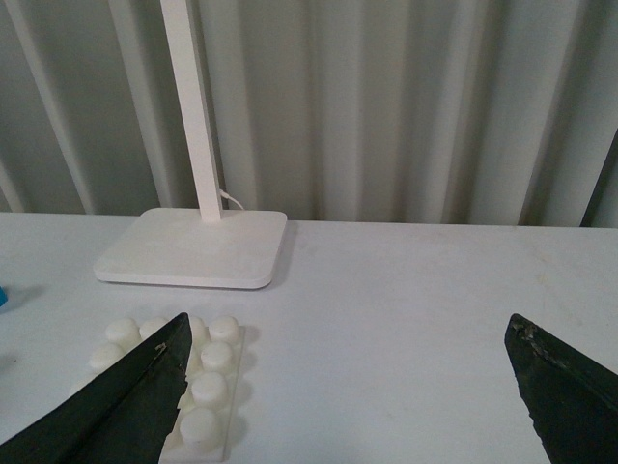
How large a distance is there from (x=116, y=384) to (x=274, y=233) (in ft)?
1.404

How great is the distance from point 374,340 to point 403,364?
3.6 centimetres

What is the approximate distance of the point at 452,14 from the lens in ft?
1.488

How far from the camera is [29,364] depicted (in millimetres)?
342

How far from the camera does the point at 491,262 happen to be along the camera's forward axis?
0.460m

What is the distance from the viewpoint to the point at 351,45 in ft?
1.576

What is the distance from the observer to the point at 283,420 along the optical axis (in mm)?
289

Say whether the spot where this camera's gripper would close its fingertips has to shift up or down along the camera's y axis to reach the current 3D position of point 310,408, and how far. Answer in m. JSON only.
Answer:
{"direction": "down", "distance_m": 0.111}

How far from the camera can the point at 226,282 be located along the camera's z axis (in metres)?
0.419

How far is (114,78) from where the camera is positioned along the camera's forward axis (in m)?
0.548

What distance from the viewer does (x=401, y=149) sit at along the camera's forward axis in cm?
56.5

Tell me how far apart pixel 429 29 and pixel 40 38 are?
0.515 m

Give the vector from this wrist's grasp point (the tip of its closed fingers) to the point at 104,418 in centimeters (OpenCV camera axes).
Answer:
(-4.3, 0.8, -3.5)

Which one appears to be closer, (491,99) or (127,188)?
(491,99)

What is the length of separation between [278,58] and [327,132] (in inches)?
4.66

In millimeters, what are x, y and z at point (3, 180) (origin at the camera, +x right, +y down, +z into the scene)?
(-504, -93, 627)

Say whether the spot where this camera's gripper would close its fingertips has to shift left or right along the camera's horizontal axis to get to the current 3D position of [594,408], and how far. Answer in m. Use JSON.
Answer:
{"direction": "right", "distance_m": 0.046}

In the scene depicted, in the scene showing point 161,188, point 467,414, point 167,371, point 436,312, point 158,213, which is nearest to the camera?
point 167,371

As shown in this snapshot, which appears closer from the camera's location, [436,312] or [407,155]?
[436,312]

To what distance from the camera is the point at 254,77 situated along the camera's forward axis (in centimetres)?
52.2

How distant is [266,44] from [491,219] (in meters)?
0.406

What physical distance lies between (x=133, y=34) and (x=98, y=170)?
0.234 m

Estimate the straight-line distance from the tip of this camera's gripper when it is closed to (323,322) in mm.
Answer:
286

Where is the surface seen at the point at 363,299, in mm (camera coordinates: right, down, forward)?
(58, 66, 409)

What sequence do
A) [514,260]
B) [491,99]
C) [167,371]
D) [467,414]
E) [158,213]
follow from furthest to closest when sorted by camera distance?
[158,213]
[491,99]
[514,260]
[467,414]
[167,371]

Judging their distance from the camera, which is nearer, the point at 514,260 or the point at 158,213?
the point at 514,260

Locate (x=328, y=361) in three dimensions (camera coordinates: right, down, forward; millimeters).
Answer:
(17, 109, 338)
